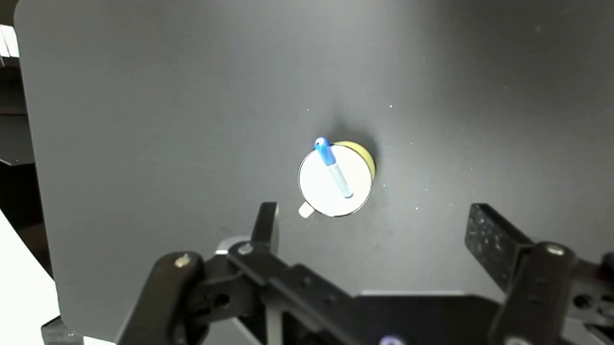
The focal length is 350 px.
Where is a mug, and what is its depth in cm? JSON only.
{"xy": [316, 189], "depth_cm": 46.1}
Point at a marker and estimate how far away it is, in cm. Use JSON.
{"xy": [332, 166], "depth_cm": 45.0}
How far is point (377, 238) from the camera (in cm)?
53.8
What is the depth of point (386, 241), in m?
0.535
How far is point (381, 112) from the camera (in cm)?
50.4
